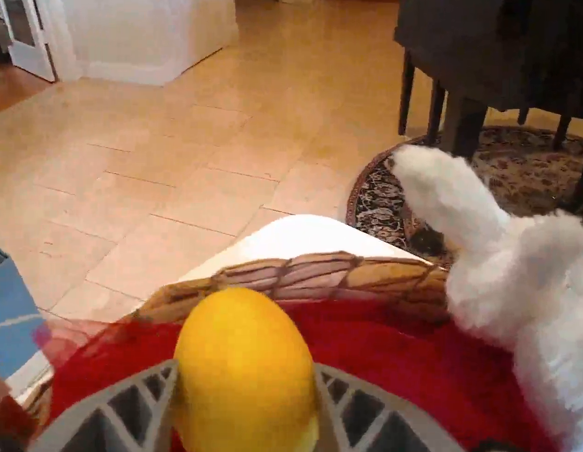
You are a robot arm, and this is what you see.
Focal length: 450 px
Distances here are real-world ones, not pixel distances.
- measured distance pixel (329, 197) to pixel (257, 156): 0.45 m.
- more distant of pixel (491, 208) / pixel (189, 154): Pixel (189, 154).
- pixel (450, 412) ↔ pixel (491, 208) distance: 0.07 m.
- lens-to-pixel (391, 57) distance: 3.18 m.
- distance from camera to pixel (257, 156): 2.12 m.
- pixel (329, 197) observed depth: 1.88 m.
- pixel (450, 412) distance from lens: 0.16 m.
